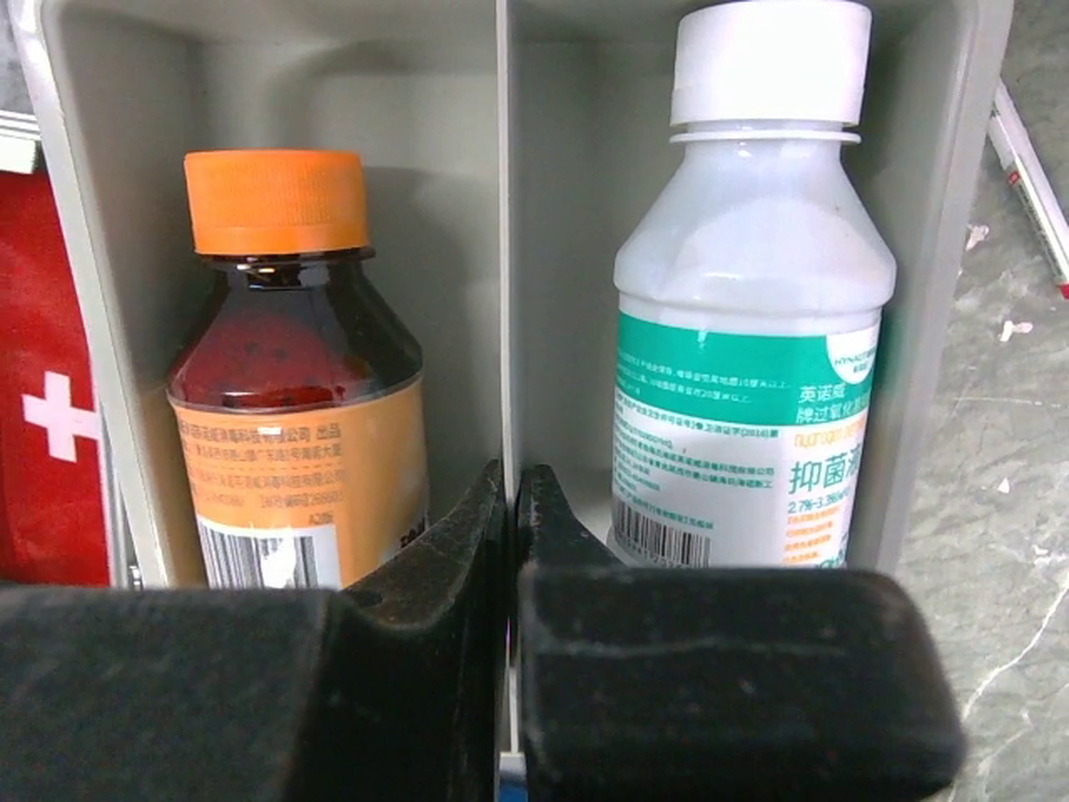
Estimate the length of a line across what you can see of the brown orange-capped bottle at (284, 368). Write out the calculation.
True size ≈ 4.1 cm
Edge pixels: (173, 373), (422, 362)
Apparent size = √((422 − 173)² + (373 − 362)²) = 249 px
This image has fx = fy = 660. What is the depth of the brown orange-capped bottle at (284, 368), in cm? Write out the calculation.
Distance = focal length × true size / apparent size = 660 × 4.1 / 249 = 10.9 cm
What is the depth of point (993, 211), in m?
0.24
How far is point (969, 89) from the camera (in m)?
0.10
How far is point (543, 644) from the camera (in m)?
0.03
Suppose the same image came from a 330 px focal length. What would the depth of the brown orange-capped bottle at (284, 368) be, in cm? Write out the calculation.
Distance = focal length × true size / apparent size = 330 × 4.1 / 249 = 5.4 cm
